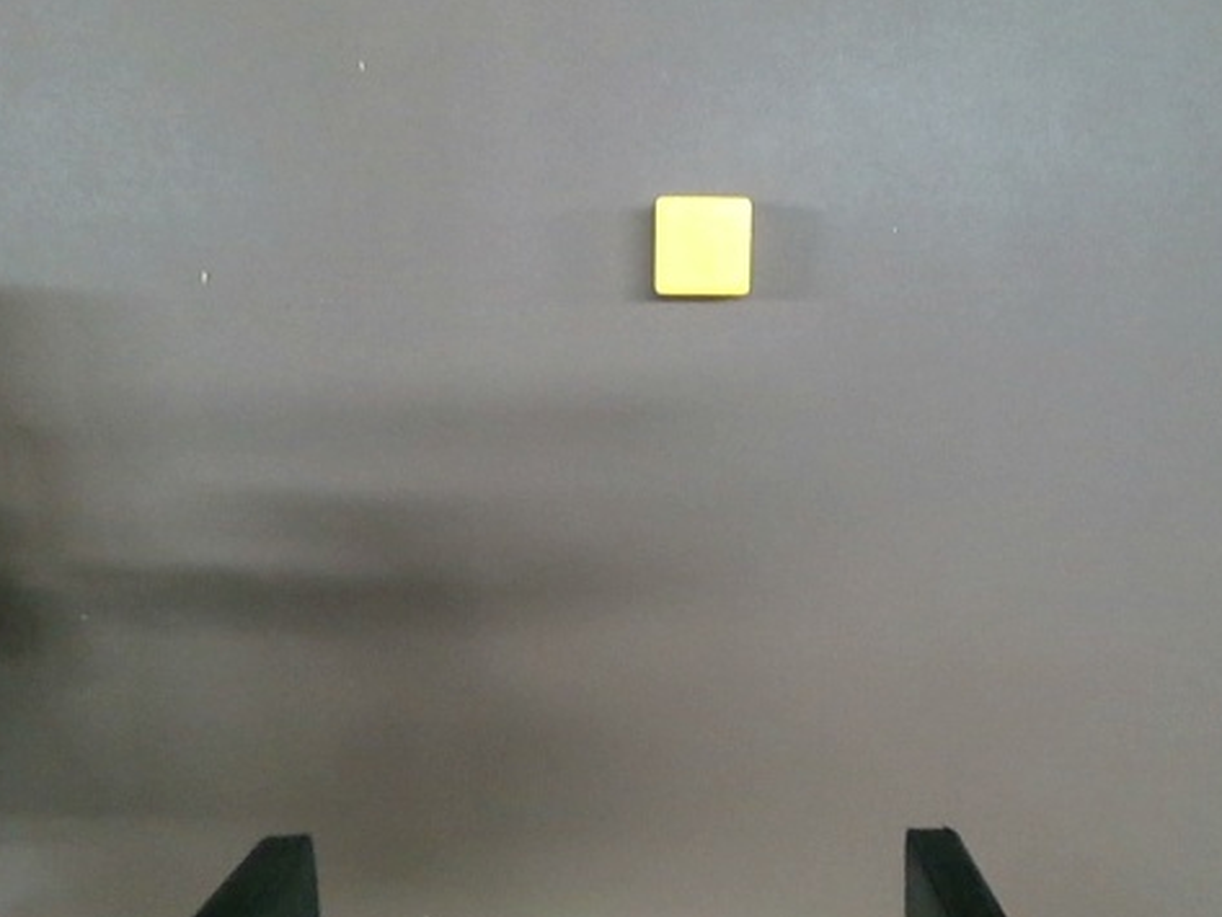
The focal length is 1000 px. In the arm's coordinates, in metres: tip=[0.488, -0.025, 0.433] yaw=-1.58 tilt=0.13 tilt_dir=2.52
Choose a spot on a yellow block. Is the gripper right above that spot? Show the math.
Yellow block: at (704, 233)
Spot straight below the gripper: (707, 420)
Offset right in the picture ~ 0.000 m
Offset up in the picture ~ 0.106 m
Picture right, in the arm's axes = (cos(yaw), sin(yaw)) = (cos(-1.58), sin(-1.58)) = (-0.009, -1.000)
Picture up, in the arm's axes = (-sin(yaw), cos(yaw)) = (1.000, -0.009)
Move = offset right * picture right + offset up * picture up = 0.000 * (-0.009, -1.000) + 0.106 * (1.000, -0.009) = (0.106, -0.001) m
Target = tip + move = (0.488, -0.025) + (0.106, -0.001) = (0.594, -0.026) m
Distance to move = sqrt(0.106**2 + (-0.001)**2) = 0.106 m
Lined up (within 0.02 m)? 0.106 >= 0.02, so no
